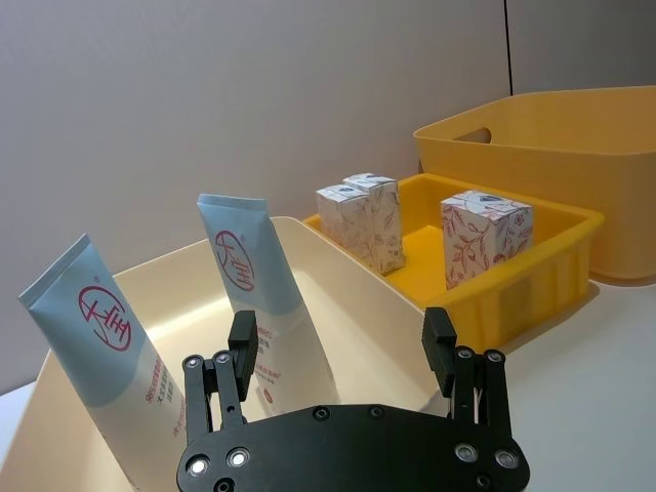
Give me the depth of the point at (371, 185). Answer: 40.2 centimetres
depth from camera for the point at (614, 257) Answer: 32.7 centimetres
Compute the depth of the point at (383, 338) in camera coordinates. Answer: 30.9 centimetres
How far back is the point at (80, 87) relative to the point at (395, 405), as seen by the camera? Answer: 9.5 centimetres
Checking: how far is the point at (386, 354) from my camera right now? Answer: 31.0 centimetres
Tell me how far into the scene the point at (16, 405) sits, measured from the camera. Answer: 40.4 centimetres
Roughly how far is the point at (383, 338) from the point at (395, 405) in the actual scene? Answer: 4.9 centimetres
